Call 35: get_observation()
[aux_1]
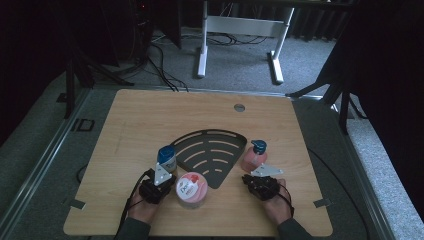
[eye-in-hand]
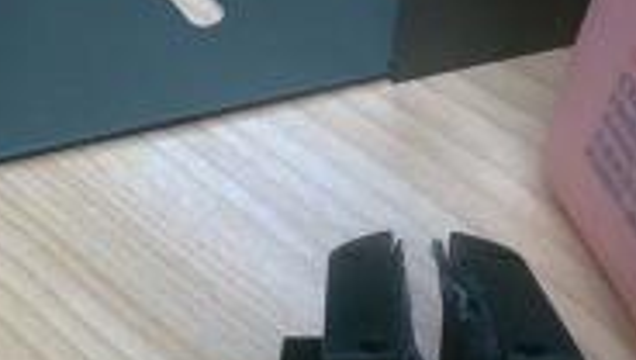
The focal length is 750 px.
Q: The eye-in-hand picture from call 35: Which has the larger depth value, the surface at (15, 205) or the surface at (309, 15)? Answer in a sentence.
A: The surface at (309, 15) is the farther one.
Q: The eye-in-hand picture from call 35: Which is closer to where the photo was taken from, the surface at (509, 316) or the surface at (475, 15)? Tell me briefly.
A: The surface at (509, 316), I think.
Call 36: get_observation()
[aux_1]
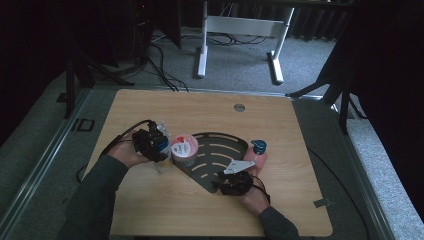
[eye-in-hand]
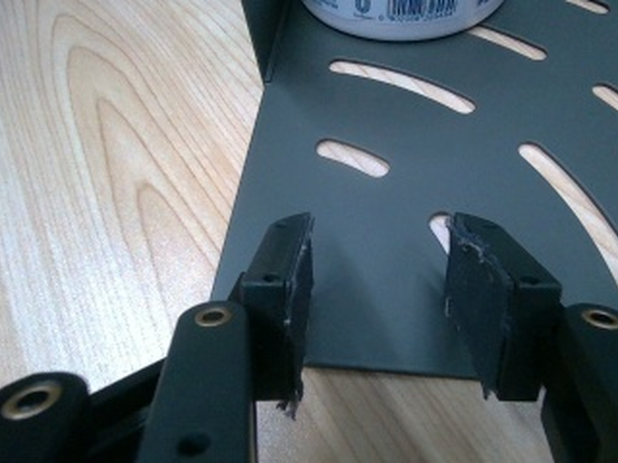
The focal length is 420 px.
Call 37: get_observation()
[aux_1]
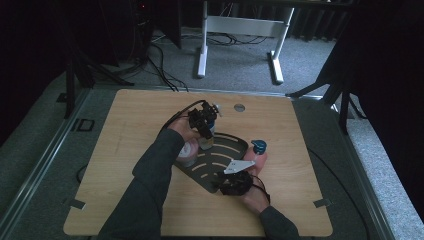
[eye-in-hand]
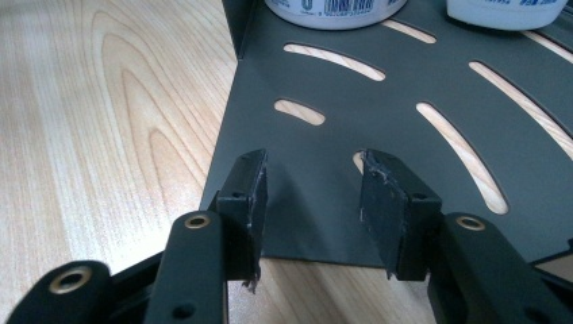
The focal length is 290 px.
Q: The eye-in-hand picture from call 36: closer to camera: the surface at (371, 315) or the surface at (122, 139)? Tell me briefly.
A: the surface at (371, 315)
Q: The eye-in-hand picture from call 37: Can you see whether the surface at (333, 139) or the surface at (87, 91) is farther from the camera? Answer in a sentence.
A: The more distant is the surface at (87, 91).
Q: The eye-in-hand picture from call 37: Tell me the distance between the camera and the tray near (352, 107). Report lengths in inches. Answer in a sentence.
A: The depth is 5.3 inches.
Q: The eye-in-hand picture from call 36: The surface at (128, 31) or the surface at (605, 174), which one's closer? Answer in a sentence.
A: That's the surface at (605, 174).
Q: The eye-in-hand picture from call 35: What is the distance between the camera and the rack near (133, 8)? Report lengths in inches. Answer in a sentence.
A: It's about 6.3 inches away.
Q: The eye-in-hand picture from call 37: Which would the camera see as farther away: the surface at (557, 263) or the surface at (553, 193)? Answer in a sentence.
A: The surface at (553, 193) is deeper.
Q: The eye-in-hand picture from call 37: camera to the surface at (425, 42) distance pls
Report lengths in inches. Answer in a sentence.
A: The surface at (425, 42) sits about 6.1 inches away.
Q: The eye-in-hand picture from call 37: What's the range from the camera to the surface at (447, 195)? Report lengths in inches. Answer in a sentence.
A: I'd say 4.2 inches.
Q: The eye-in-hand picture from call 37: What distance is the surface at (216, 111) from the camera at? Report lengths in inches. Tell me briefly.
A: 5.6 inches or so.
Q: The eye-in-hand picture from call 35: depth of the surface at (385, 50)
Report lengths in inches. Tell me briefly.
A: About 6.0 inches.
